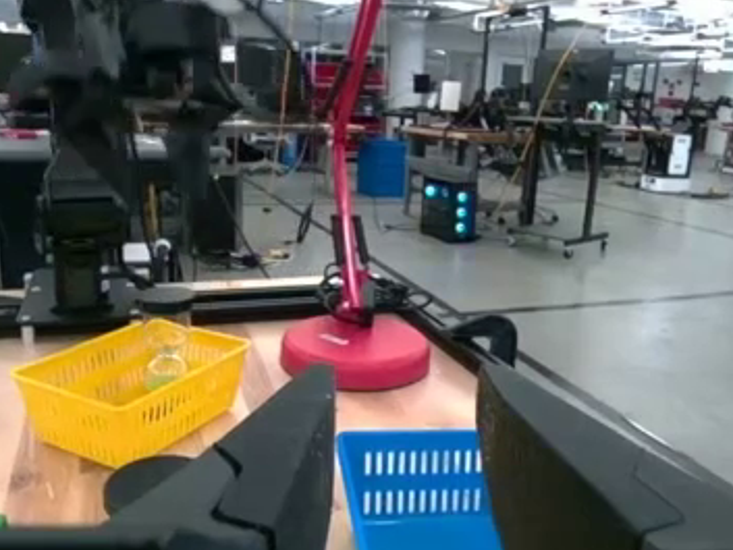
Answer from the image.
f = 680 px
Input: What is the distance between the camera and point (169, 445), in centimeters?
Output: 49.0
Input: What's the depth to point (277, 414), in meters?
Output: 0.085
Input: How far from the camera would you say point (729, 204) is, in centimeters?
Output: 633.0
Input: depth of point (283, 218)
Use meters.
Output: 4.711
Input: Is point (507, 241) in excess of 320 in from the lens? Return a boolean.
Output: false
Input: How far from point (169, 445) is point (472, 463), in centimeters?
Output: 22.2
